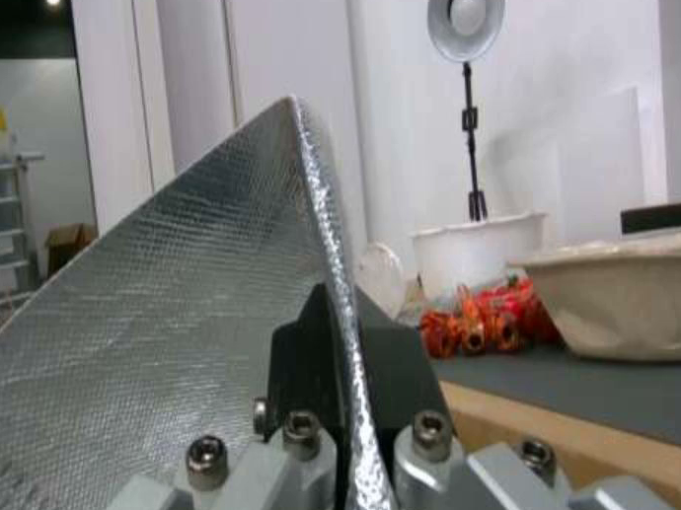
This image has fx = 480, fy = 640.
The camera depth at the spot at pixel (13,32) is 459.0 centimetres.
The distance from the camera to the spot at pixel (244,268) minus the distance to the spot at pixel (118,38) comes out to -98.1 centimetres.
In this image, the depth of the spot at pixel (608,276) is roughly 36.5 centimetres.
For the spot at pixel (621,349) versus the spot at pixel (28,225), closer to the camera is the spot at pixel (621,349).
